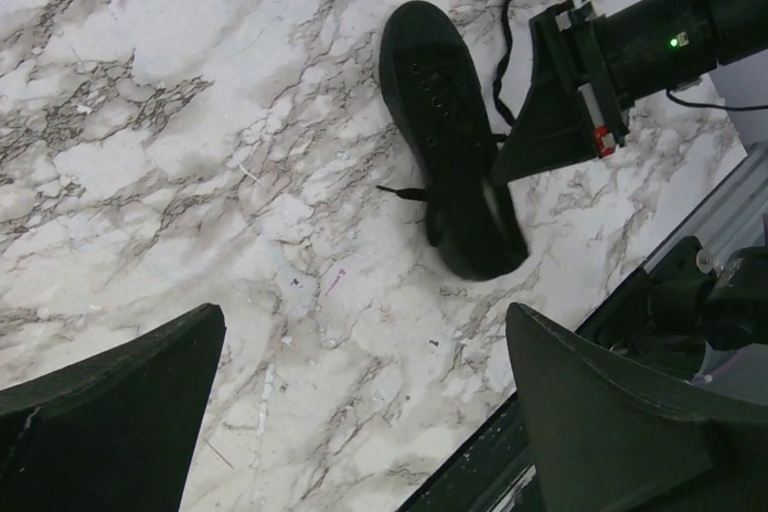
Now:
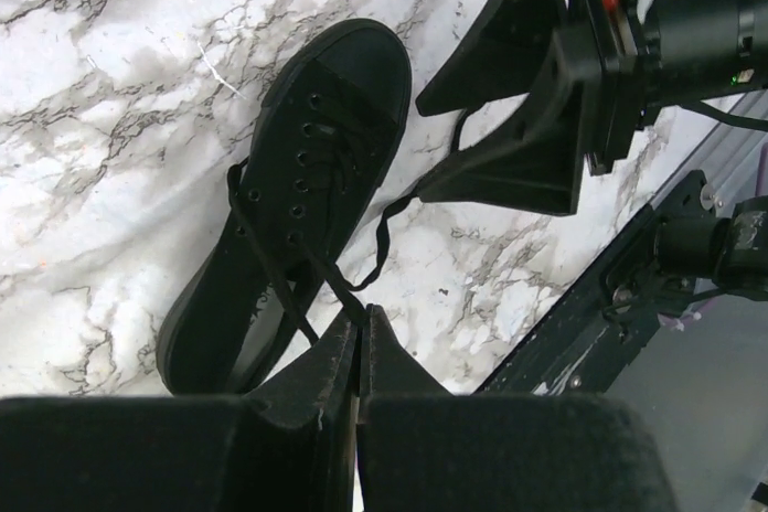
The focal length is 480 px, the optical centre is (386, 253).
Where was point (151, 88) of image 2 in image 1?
[194, 179]
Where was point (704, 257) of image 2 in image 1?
[691, 310]
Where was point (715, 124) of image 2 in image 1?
[703, 198]
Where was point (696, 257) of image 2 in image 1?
[687, 312]
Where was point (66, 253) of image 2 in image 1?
[124, 299]
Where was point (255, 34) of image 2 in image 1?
[273, 138]
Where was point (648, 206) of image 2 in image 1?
[640, 270]
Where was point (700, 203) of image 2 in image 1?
[696, 267]
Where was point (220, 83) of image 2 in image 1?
[244, 174]
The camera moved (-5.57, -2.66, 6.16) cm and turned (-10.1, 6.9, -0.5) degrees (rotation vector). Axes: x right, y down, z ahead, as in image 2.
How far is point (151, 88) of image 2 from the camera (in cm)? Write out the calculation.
Same point in image 1: (194, 179)
Lens distortion: small
Corrected for the turn = (194, 179) rotated by (10.1, -6.9, 0.5) degrees = (113, 79)
Parallax in x = 113 - 151 = -38 px
Pixels from centre = 113 - 386 = -273 px
Depth = (focal length * move right - pixels from centre * move ahead) / parallax = (480 * (-5.57) - (-273) * 6.16) / (-38) = (-2673.6 - (-1681.68)) / (-38) = -991.92 / (-38) = 26.1 cm
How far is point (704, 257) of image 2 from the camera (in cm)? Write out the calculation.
Same point in image 1: (691, 310)
Lens distortion: small
Corrected for the turn = (691, 310) rotated by (10.1, -6.9, 0.5) degrees = (614, 226)
Parallax in x = 614 - 704 = -90 px
Pixels from centre = 614 - 386 = 228 px
Depth = (focal length * move right - pixels from centre * move ahead) / parallax = (480 * (-5.57) - 228 * 6.16) / (-90) = (-2673.6 - 1404.48) / (-90) = -4078.08 / (-90) = 45.3 cm
